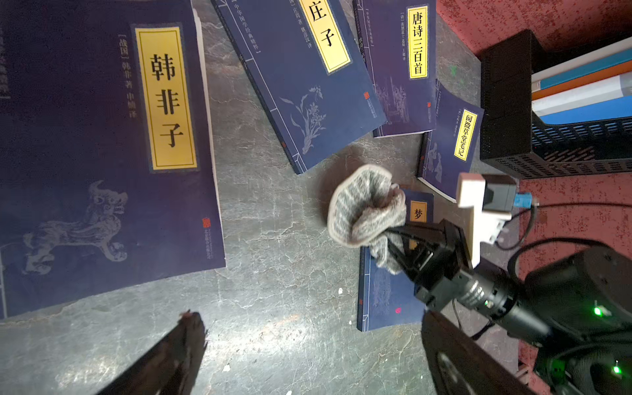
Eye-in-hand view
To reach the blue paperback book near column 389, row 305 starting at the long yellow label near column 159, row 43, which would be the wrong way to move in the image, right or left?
left
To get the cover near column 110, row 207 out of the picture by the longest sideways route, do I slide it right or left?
right
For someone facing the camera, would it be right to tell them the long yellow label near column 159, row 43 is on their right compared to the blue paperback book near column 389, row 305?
yes
